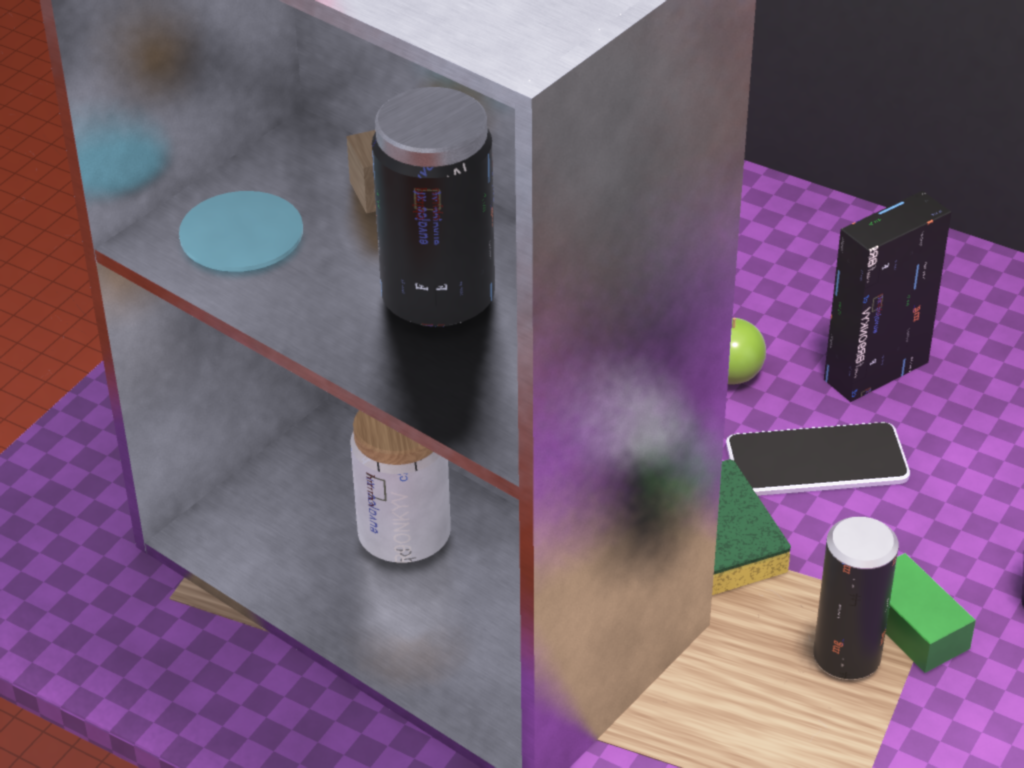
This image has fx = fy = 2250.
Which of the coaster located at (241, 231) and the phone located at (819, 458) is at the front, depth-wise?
The coaster

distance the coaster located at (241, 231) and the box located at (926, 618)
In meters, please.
Around 0.60 m

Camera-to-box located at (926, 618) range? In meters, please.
Around 1.74 m

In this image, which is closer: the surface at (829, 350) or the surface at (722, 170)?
The surface at (722, 170)

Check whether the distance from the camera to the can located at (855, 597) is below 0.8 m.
No

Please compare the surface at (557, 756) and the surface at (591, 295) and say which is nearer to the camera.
The surface at (591, 295)

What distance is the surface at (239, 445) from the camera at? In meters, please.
Around 1.89 m

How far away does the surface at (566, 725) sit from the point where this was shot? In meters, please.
Around 1.64 m

